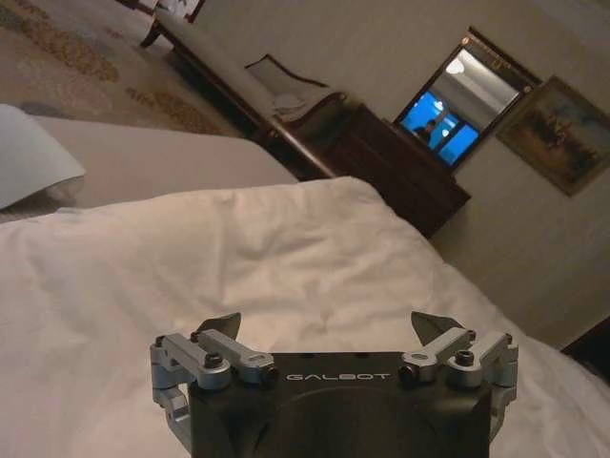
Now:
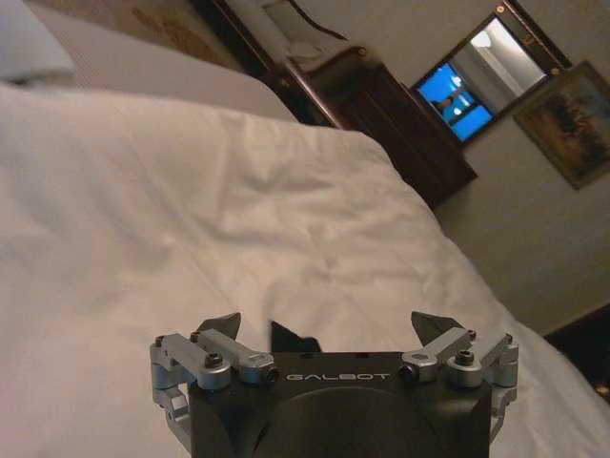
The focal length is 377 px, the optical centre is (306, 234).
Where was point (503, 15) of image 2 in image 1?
[469, 46]
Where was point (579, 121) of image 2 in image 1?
[560, 131]
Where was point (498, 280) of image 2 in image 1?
[510, 294]
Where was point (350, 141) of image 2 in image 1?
[338, 189]
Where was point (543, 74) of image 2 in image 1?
[517, 93]
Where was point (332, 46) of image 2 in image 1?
[313, 94]
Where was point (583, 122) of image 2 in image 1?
[563, 132]
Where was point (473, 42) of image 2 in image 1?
[448, 70]
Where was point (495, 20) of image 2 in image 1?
[463, 50]
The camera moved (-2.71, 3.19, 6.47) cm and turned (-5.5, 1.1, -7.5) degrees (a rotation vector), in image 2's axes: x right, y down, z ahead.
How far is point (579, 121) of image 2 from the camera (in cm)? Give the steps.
In image 1: (560, 131)
Lens distortion: small
Without the rotation = (560, 131) rotated by (5.5, -1.1, 7.5) degrees = (570, 127)
Disparity in x = 570 - 579 = -9 px, too small to triangulate
Depth by eye ≈ 294.2 cm
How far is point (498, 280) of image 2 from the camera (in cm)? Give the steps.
In image 1: (510, 294)
Lens distortion: small
Without the rotation = (510, 294) rotated by (5.5, -1.1, 7.5) degrees = (491, 282)
Disparity in x = 491 - 498 = -7 px, too small to triangulate
Depth by eye ≈ 340.1 cm
